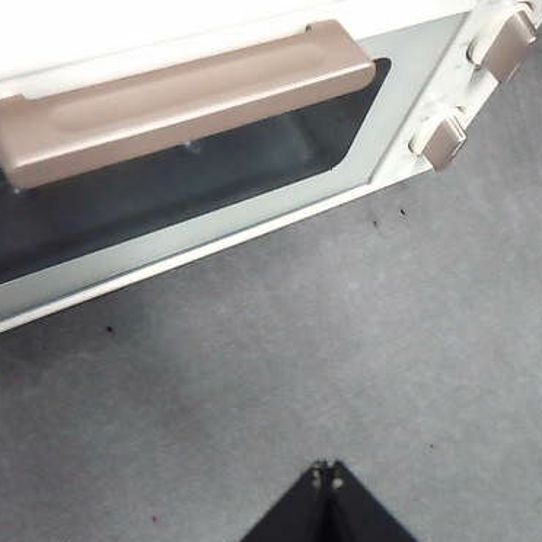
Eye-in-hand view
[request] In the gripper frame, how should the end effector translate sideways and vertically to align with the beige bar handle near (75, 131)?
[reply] left: 76 mm, up: 63 mm
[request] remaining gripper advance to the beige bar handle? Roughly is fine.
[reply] 104 mm
